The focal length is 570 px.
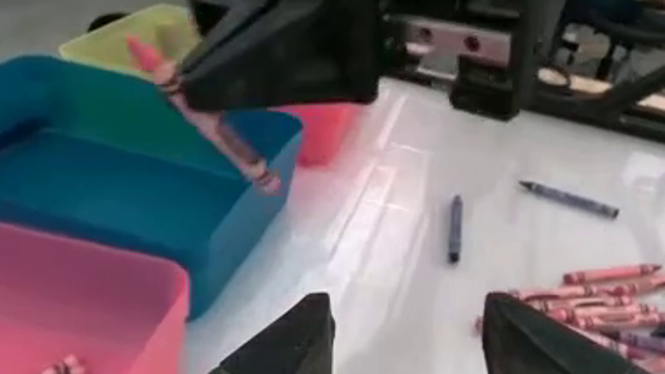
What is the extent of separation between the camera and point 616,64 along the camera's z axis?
2.487 meters

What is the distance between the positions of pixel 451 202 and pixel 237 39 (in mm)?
324

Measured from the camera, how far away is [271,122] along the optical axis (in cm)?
45.0

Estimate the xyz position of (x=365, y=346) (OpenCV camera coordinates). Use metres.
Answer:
(0.021, 0.098, 0.345)

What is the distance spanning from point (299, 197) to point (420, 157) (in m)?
0.150

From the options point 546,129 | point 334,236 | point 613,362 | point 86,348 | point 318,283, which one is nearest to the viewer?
point 613,362

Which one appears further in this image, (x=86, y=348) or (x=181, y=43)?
(x=181, y=43)

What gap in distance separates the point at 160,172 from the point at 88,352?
202mm

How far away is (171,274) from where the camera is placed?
28.7cm

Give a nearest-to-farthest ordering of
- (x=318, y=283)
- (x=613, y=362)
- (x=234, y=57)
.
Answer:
1. (x=613, y=362)
2. (x=234, y=57)
3. (x=318, y=283)

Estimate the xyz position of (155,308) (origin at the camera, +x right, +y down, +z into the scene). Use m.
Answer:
(-0.094, 0.065, 0.302)

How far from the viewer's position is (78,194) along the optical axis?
0.450 m

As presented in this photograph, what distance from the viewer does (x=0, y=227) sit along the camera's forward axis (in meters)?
0.305

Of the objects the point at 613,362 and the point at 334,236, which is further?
the point at 334,236

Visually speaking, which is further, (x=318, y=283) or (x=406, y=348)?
(x=318, y=283)

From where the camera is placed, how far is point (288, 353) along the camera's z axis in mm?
78

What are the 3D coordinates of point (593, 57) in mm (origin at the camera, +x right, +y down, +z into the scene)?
(1166, -578, 2518)

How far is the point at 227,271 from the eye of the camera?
37.1cm

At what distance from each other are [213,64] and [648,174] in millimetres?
537

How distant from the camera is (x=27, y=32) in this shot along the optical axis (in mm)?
2926

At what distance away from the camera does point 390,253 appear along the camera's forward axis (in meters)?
0.430

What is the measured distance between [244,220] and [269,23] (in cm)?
17.3

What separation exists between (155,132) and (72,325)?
0.692 feet
